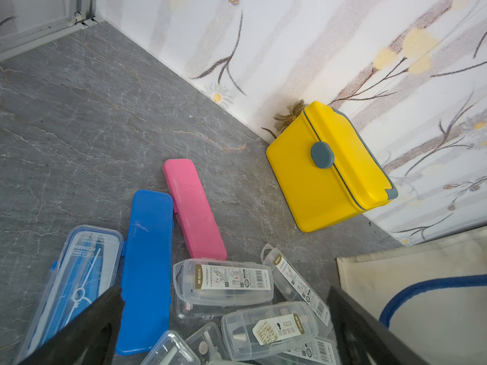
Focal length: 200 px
To avoid the pink case at 204,244, the gripper should sidestep right.
Relative to the gripper, the blue case at 145,280 is on the left.
